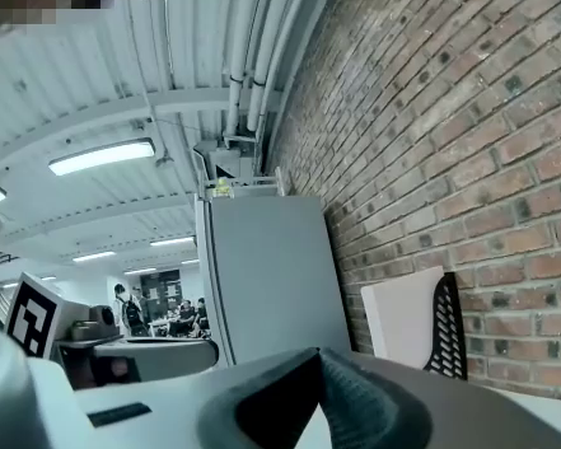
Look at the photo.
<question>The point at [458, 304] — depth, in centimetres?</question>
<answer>It's 31.0 cm away.</answer>
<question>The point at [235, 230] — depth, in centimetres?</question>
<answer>It's 76.8 cm away.</answer>
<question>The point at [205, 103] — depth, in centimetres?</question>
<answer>It's 155.0 cm away.</answer>
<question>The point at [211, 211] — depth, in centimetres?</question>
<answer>It's 77.3 cm away.</answer>
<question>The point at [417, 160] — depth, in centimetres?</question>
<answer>It's 44.0 cm away.</answer>
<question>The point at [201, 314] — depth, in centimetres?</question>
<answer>It's 408.9 cm away.</answer>
